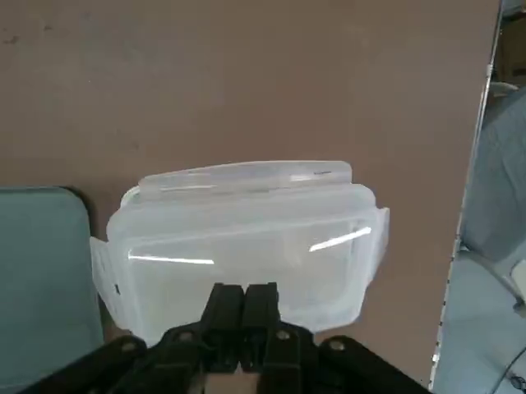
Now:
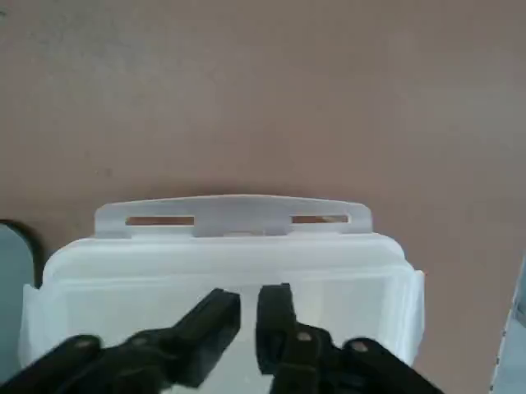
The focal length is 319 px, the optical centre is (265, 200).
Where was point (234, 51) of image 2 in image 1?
[228, 48]
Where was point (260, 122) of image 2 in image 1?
[252, 102]
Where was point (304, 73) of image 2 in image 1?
[282, 62]
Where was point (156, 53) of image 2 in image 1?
[169, 54]
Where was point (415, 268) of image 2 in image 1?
[382, 208]
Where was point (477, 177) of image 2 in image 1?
[422, 135]
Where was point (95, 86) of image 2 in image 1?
[125, 82]
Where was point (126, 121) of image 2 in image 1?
[150, 108]
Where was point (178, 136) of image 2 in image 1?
[190, 117]
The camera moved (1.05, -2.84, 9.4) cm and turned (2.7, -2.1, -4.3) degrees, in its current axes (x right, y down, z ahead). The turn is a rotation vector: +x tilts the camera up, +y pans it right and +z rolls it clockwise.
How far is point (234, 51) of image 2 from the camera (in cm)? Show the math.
Same point in image 1: (228, 48)
Lens distortion: small
Corrected for the turn = (228, 48) rotated by (-2.7, 2.1, 4.3) degrees = (251, 65)
Disparity in x = 251 - 234 = 17 px
Pixels from centre = 251 - 265 = -14 px
Depth = (focal length × move right - pixels from centre × move ahead) / disparity = (319 × 1.05 - (-14) × 9.4) / 17 = (334.95 - (-131.6)) / 17 = 466.55 / 17 = 27.4 cm
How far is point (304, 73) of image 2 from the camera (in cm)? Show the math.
Same point in image 1: (282, 62)
Lens distortion: small
Corrected for the turn = (282, 62) rotated by (-2.7, 2.1, 4.3) degrees = (303, 81)
Disparity in y = 81 - 73 = 8 px, too small to triangulate
Estimated depth ≈ 29.0 cm
